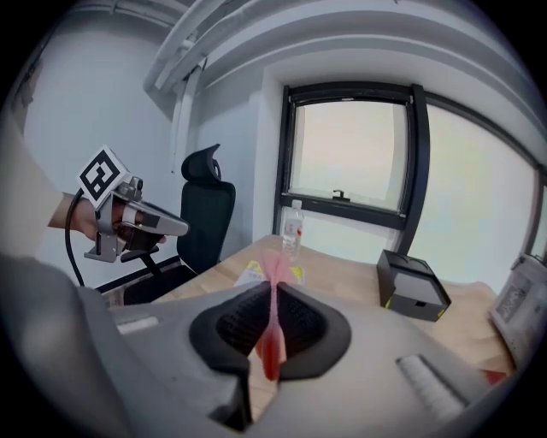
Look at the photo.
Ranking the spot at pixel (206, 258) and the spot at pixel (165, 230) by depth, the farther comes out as the spot at pixel (206, 258).
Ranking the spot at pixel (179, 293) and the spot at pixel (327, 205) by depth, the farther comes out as the spot at pixel (327, 205).
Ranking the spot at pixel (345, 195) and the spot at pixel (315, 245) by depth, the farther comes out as the spot at pixel (315, 245).
